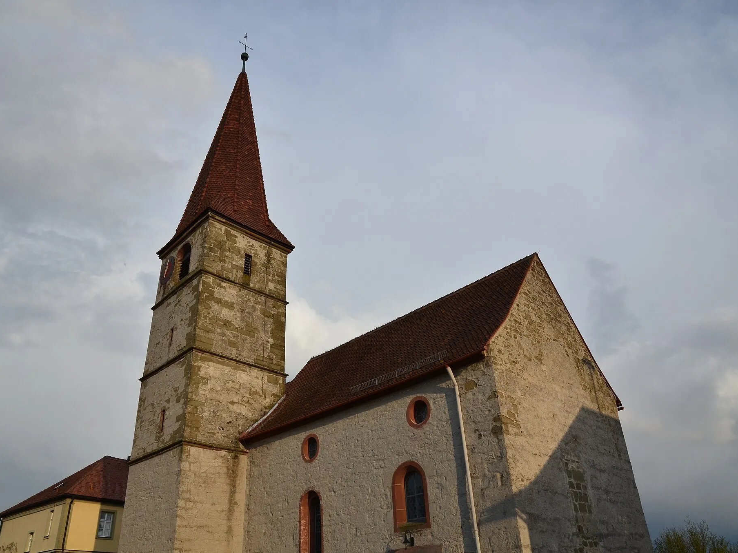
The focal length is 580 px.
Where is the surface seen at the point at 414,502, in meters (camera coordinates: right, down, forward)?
(0.96, 4.84, 12.44)

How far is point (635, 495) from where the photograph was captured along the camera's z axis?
46.9 feet

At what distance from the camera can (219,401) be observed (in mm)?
17385

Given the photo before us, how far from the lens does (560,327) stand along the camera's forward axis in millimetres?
14987

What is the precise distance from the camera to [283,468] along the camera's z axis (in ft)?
52.0

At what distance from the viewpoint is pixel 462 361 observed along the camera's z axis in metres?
12.4

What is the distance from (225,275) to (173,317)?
86.9 inches

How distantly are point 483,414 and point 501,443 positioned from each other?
2.26ft

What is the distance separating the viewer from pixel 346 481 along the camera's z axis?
13.9 m

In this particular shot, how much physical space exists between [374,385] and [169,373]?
7379 mm

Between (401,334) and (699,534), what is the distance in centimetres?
1571

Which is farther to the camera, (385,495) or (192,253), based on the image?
(192,253)

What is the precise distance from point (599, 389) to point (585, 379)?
2.40 ft

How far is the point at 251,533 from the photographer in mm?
16033

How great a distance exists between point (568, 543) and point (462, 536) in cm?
214

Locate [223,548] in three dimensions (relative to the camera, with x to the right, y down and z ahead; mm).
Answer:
(-3924, 7366, 15630)

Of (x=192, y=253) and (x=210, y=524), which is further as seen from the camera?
(x=192, y=253)

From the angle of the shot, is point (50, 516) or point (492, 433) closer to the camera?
point (492, 433)

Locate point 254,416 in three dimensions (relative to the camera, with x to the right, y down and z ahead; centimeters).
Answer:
(-358, 441, 1814)

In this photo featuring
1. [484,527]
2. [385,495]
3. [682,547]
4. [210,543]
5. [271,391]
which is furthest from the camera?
[682,547]

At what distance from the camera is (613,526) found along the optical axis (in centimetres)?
1300

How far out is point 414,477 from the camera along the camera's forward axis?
1267 centimetres

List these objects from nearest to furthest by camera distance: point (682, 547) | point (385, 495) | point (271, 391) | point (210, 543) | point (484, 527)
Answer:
point (484, 527), point (385, 495), point (210, 543), point (271, 391), point (682, 547)
